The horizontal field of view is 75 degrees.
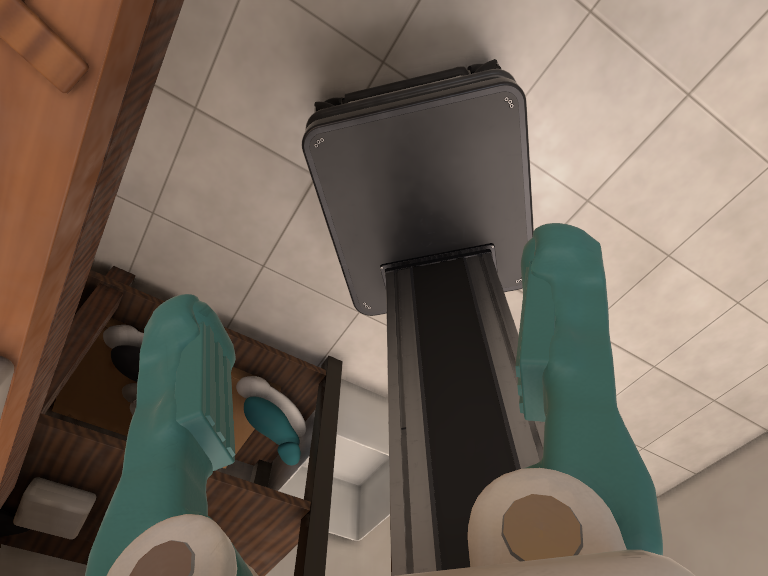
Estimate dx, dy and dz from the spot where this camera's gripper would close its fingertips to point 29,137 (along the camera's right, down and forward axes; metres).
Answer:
(-0.242, -0.106, 0.224)

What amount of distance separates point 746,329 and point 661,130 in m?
0.747

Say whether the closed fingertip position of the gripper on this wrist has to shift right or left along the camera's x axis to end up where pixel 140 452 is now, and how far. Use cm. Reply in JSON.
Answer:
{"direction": "left", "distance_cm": 3.9}

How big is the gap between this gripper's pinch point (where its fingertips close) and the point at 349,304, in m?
1.301

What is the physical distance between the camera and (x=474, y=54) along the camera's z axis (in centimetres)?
103.9

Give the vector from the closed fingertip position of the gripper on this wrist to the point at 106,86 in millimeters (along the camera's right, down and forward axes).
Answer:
(-186, -140, 219)

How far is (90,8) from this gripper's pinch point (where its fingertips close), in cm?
30.2

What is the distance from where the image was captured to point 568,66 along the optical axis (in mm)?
1054

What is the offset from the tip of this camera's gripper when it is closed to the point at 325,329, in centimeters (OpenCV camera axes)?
(-16.9, 12.1, 135.1)

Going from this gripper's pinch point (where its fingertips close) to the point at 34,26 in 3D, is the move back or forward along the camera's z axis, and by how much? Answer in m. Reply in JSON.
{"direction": "forward", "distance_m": 0.179}

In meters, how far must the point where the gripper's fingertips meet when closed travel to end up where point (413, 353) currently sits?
0.713

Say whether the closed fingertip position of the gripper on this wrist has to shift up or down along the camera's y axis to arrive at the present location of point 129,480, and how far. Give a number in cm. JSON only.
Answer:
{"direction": "down", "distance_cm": 3.0}

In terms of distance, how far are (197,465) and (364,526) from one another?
6.088ft

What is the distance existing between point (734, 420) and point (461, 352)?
1476mm

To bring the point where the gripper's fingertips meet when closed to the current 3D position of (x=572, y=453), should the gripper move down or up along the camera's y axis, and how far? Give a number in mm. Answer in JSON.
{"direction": "down", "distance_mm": 21}

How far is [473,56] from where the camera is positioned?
3.416 feet

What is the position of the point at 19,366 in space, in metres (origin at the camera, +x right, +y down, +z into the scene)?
(-0.351, 0.076, 0.481)

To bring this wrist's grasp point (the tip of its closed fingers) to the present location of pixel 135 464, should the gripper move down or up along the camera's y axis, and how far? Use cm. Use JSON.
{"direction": "down", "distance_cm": 2.9}

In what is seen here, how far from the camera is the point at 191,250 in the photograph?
1.311 metres

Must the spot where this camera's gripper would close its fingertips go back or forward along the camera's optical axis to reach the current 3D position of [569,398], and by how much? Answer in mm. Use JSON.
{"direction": "back", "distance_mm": 46}
